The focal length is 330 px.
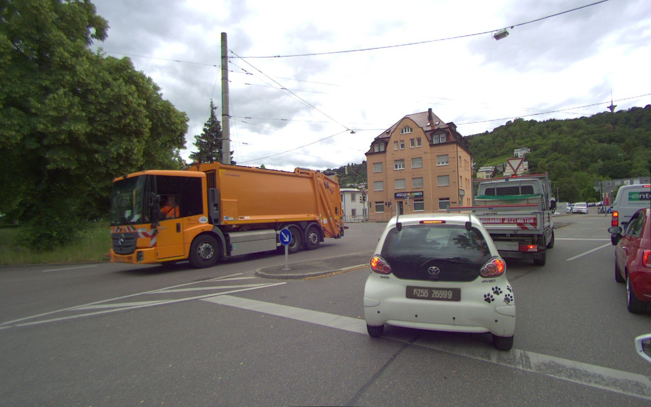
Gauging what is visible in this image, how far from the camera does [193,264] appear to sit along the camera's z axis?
10.2 meters

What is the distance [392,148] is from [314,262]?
50.7 m

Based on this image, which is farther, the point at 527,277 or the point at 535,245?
the point at 535,245

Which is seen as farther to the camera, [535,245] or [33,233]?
[33,233]

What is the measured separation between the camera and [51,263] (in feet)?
42.2

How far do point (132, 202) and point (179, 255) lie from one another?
2.68m

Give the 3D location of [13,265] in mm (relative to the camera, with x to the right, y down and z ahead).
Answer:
(-11927, 2152, 12675)

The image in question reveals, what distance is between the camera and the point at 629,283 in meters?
4.65

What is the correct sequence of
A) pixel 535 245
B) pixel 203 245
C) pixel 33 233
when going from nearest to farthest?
pixel 535 245 < pixel 203 245 < pixel 33 233

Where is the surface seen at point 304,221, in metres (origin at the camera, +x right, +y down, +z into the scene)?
(-1.00, 0.63, 13.96)

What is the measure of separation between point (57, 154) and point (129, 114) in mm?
3056

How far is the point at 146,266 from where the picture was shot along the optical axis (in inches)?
418

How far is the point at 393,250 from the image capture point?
382 cm

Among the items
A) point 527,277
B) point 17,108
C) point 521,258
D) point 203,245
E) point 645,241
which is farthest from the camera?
point 17,108

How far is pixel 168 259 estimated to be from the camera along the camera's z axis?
951 cm

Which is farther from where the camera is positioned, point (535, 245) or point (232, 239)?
point (232, 239)

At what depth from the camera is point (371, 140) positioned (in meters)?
59.5

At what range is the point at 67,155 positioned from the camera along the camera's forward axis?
13.6m

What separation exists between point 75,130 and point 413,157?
49.3m

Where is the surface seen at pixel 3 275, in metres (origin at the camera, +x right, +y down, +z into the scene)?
(-9.18, 1.89, 9.45)

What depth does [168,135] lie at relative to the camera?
1783 cm

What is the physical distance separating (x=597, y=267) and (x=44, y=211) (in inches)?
805

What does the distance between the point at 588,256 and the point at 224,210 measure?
10.7 m
